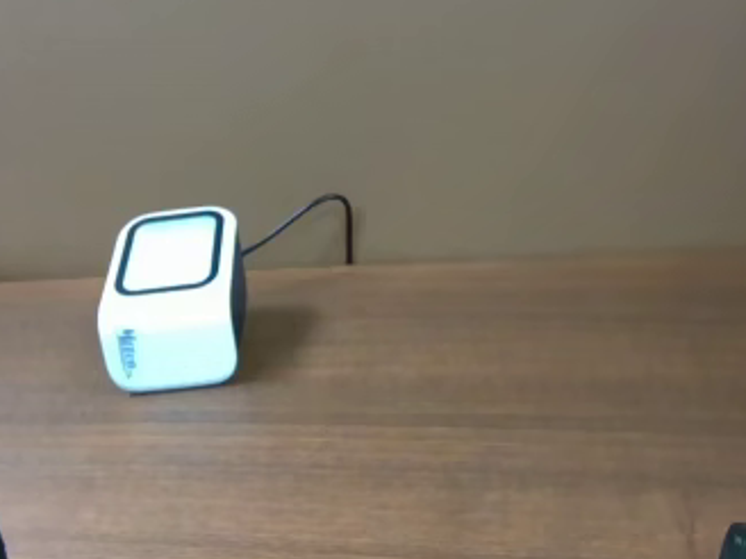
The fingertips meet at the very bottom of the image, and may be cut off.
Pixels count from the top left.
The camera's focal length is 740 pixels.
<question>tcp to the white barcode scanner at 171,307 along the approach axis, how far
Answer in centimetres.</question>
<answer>Around 35.8 centimetres forward.</answer>
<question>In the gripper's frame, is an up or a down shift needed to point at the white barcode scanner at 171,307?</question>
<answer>Shift down.</answer>
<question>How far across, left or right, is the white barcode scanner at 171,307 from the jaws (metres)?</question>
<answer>0.124 metres to the left.</answer>
